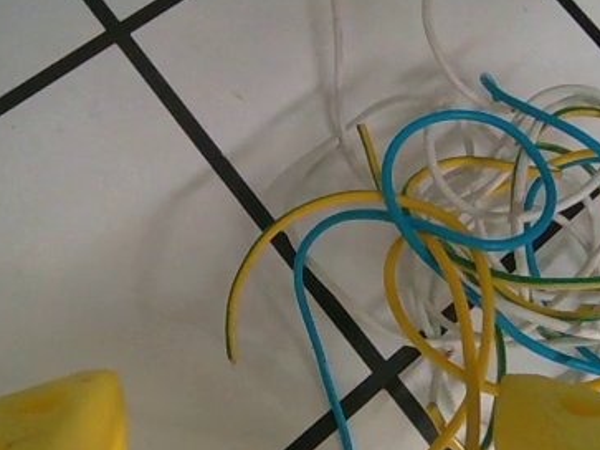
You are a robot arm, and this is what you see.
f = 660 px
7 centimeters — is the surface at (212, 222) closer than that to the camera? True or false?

False.

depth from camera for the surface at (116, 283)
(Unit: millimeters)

Roughly 143 millimeters.

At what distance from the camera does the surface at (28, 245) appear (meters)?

Roughly 0.142 meters.

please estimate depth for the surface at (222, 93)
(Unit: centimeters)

Roughly 15.3 centimeters.

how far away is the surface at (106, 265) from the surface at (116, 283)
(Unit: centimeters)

Roughly 0.5 centimeters.

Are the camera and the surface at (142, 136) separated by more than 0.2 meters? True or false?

False.

